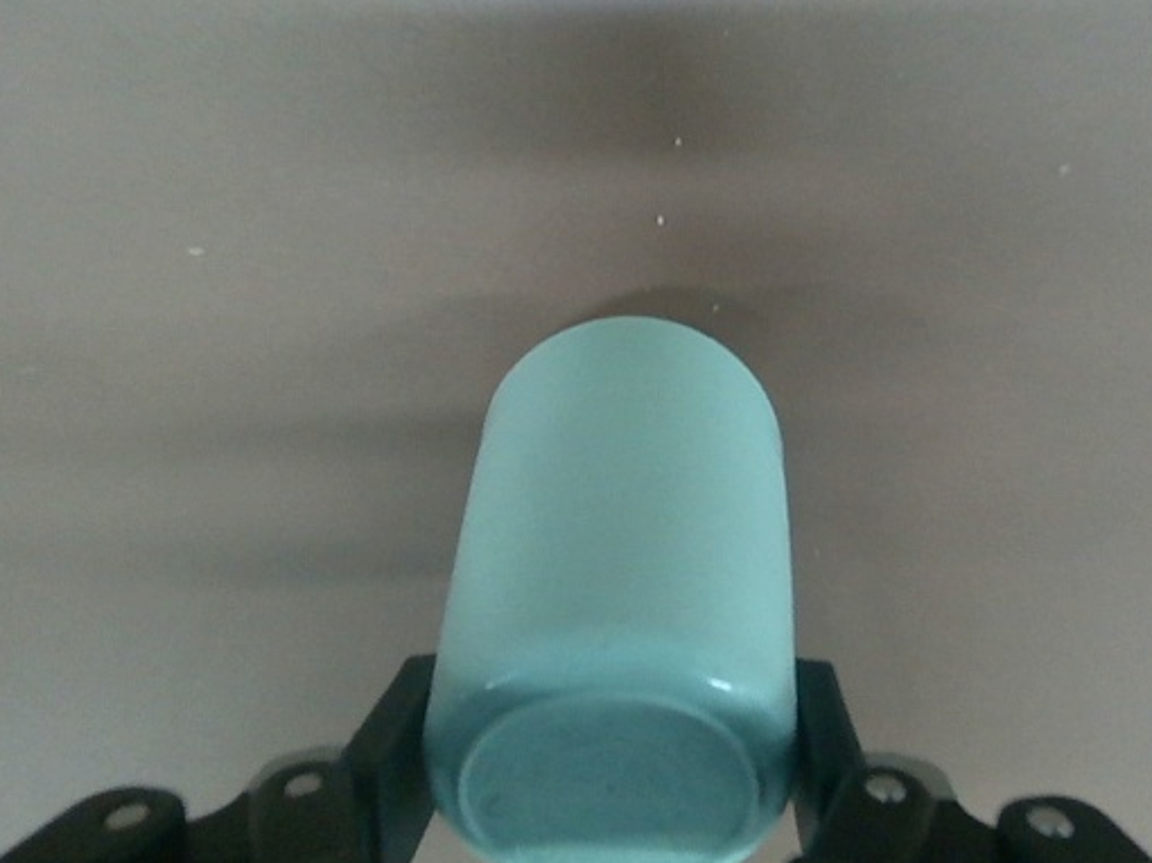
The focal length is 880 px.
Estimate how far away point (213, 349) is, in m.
0.218
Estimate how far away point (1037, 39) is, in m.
0.190
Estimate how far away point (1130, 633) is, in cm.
26.6
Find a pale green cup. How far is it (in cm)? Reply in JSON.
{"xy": [611, 715], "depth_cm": 12.0}
